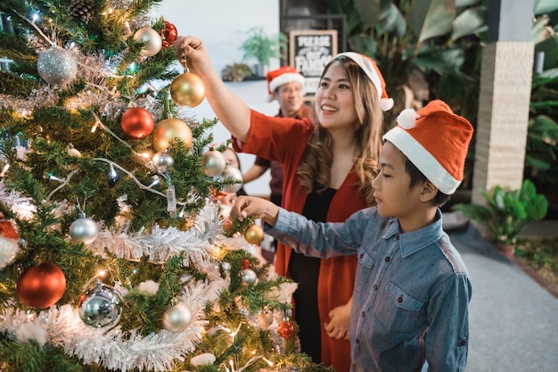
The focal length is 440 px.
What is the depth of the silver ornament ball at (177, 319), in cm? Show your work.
Edge pixels: (178, 302), (178, 332)
Physical size ≈ 6.7 cm
Apparent size = 332 − 302 = 30 px
Depth = focal length × physical size / apparent size = 440 × 6.7 / 30 = 98.3 cm
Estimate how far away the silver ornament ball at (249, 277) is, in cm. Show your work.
Edge pixels: (249, 269), (249, 285)
Physical size ≈ 4.3 cm
Apparent size = 285 − 269 = 16 px
Depth = focal length × physical size / apparent size = 440 × 4.3 / 16 = 118.2 cm
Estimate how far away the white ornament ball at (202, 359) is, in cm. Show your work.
Edge pixels: (190, 362), (215, 357)
Physical size ≈ 6.4 cm
Apparent size = √((215 − 190)² + (362 − 357)²) = 25 px
Depth = focal length × physical size / apparent size = 440 × 6.4 / 25 = 112.6 cm
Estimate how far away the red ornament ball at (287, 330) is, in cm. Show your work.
Edge pixels: (277, 329), (296, 329)
Physical size ≈ 5.9 cm
Apparent size = 296 − 277 = 19 px
Depth = focal length × physical size / apparent size = 440 × 5.9 / 19 = 136.6 cm
